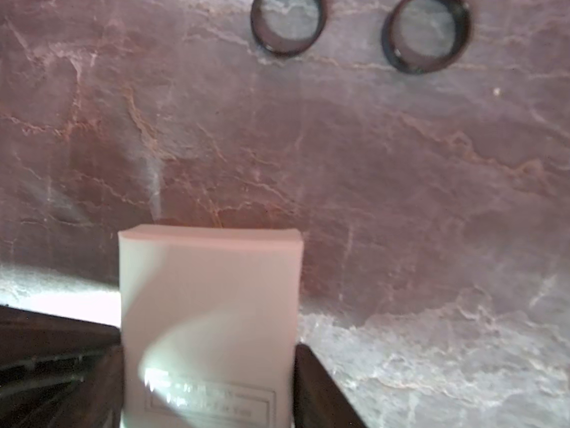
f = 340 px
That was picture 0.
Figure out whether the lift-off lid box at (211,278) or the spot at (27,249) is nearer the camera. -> lift-off lid box at (211,278)
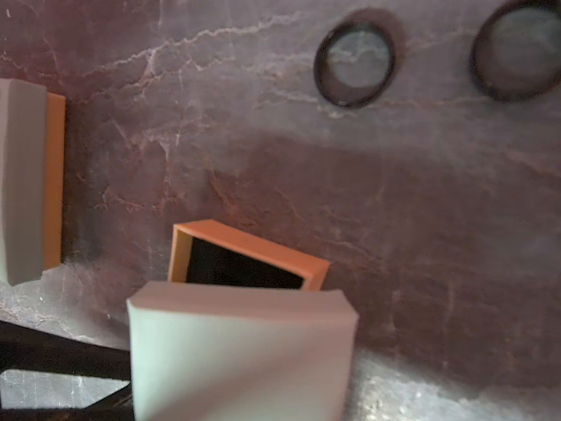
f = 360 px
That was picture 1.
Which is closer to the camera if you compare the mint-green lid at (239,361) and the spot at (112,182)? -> mint-green lid at (239,361)
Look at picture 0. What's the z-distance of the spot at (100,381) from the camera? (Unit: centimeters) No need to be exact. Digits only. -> 8
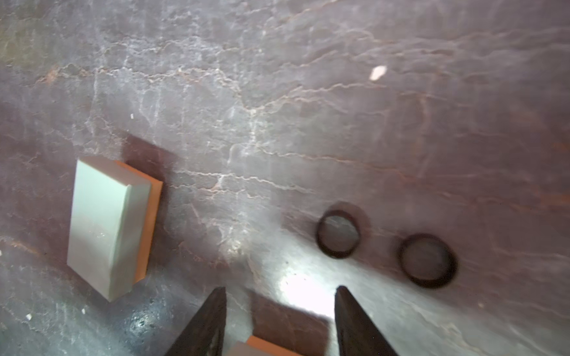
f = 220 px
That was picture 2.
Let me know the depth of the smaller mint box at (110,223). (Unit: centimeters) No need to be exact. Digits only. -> 13
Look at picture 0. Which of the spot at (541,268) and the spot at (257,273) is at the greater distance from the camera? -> spot at (541,268)
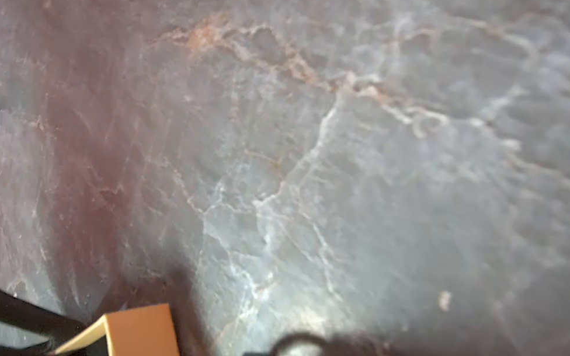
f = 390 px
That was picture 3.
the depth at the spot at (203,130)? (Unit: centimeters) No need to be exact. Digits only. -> 14
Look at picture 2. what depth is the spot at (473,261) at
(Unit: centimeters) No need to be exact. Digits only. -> 10
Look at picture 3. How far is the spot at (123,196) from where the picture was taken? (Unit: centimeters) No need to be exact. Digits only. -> 16
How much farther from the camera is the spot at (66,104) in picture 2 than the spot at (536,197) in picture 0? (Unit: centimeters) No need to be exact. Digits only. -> 5
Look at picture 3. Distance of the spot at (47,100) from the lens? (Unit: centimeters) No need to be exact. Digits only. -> 22
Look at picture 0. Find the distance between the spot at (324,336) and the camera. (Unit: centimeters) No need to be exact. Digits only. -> 14
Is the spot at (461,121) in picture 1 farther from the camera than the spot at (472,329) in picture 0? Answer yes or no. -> No.
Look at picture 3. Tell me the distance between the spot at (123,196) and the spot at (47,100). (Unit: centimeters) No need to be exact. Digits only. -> 11
